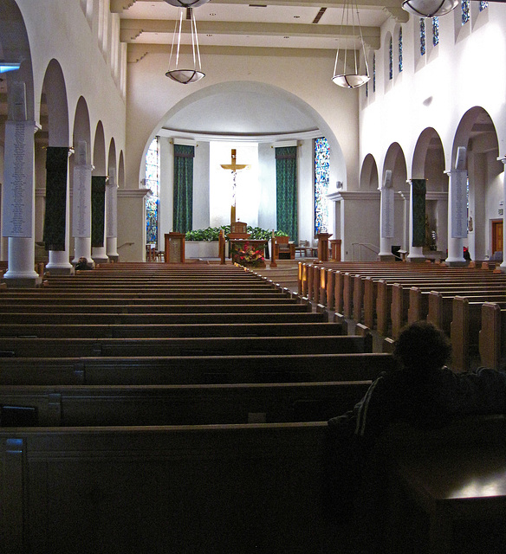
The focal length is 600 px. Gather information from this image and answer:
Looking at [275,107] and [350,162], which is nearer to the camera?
[350,162]

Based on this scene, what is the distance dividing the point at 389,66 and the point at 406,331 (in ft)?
47.2

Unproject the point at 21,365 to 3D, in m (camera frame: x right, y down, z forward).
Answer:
(-0.97, 0.37, 2.51)

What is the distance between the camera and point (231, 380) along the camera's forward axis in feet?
8.73

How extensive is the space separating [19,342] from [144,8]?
12.7 metres

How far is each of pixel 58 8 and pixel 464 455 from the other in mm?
8672

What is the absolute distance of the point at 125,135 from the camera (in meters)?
16.1

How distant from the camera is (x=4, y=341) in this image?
9.70 feet

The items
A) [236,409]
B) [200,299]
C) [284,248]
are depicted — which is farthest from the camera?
[284,248]

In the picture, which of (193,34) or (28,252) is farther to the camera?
(193,34)

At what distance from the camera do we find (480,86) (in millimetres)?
10250

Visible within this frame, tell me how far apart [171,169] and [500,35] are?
13.1 meters

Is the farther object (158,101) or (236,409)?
(158,101)

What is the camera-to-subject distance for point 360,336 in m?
3.14

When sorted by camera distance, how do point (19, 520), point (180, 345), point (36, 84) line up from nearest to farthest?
point (19, 520)
point (180, 345)
point (36, 84)

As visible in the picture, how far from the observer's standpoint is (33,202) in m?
7.57

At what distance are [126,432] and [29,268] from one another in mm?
6258

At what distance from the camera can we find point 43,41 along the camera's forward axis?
7723mm

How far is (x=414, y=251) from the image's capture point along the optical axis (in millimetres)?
13641

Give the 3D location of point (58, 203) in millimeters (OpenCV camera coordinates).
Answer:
(-2863, -1077, 8836)

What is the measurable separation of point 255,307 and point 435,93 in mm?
9187

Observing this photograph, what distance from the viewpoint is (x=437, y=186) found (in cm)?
1802

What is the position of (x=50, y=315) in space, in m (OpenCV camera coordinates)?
(-1.37, 0.26, 4.06)
